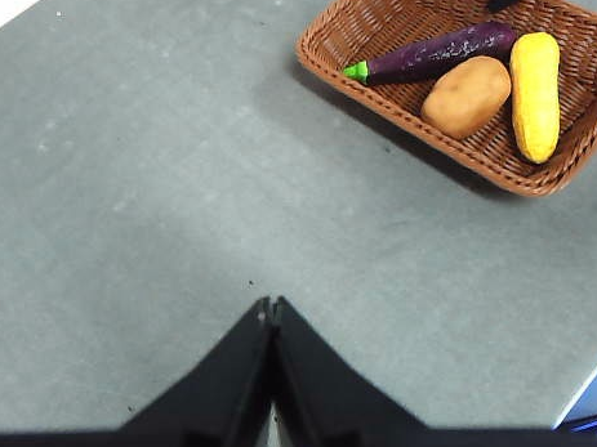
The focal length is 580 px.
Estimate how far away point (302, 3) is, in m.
0.715
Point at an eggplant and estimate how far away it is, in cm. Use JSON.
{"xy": [430, 58], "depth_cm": 56.6}
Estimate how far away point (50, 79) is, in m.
0.719
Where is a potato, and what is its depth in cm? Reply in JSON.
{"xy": [466, 97], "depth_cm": 51.8}
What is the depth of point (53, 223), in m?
0.607
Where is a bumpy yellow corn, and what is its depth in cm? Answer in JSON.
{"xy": [535, 54], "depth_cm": 53.1}
